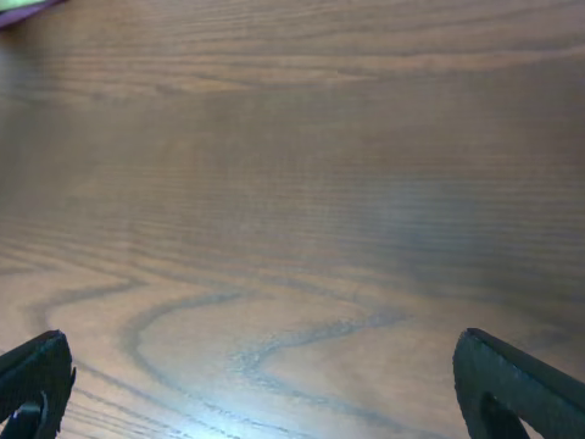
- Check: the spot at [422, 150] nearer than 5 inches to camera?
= No.
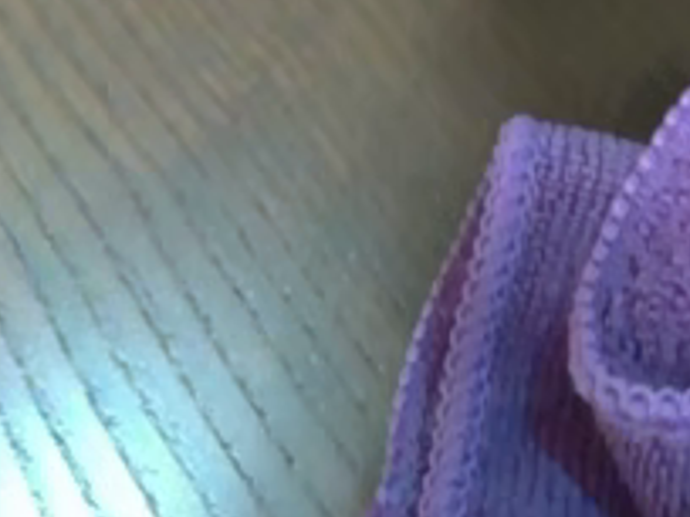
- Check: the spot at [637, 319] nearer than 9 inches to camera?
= Yes.
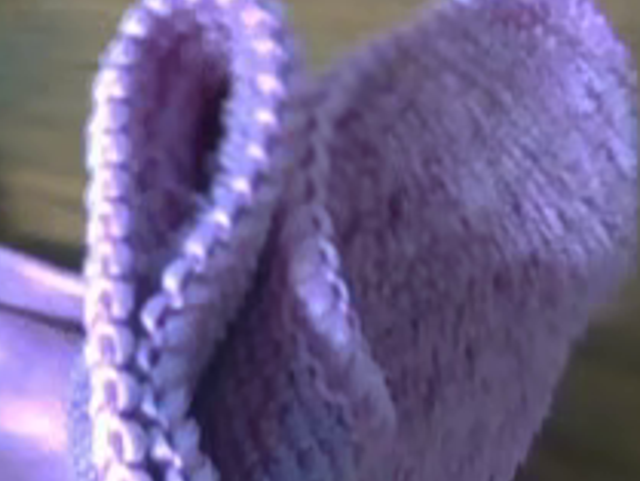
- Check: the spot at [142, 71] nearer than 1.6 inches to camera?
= No.
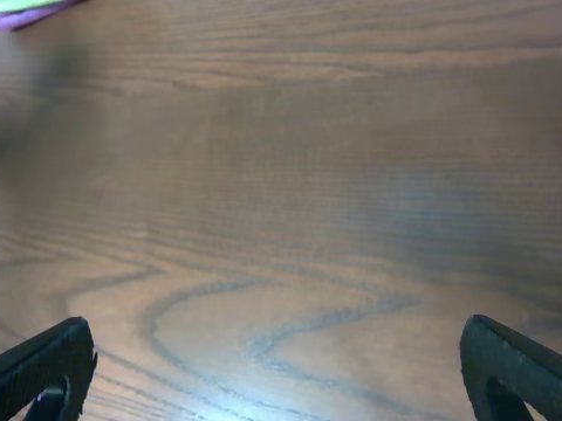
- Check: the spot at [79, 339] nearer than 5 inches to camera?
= Yes.
